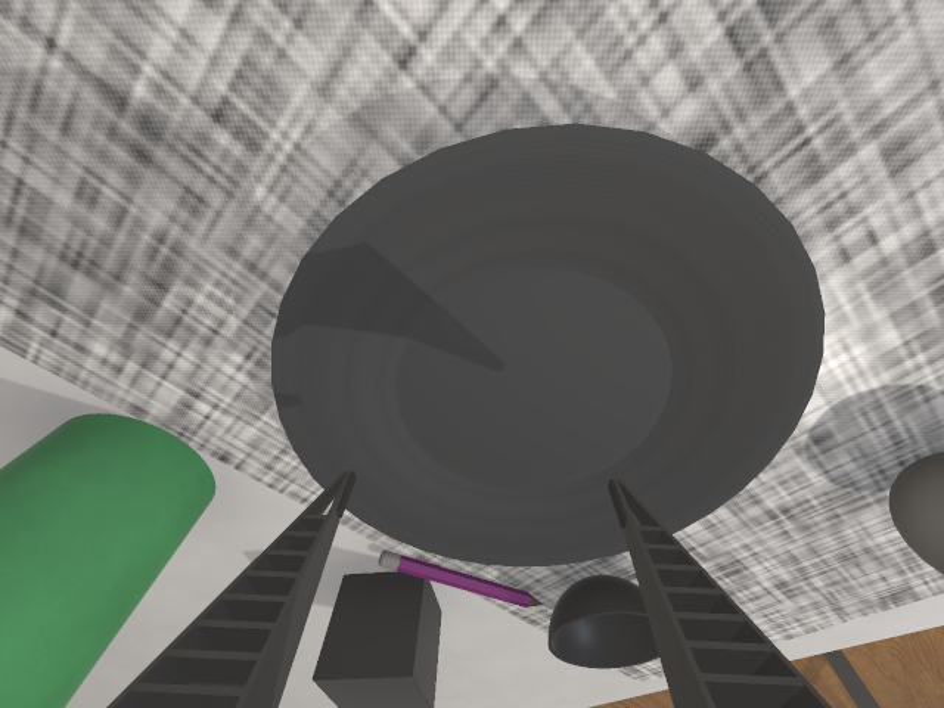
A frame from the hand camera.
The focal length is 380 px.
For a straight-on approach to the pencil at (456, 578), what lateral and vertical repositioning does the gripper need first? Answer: Left 16 millimetres, down 153 millimetres.
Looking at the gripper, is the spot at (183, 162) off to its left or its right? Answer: Left.
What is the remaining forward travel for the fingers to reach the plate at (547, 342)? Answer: 44 millimetres.
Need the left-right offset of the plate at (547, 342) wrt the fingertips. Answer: Right 28 millimetres.
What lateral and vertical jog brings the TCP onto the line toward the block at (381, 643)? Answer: Left 60 millimetres, down 157 millimetres.
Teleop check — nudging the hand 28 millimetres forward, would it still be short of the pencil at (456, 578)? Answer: Yes.
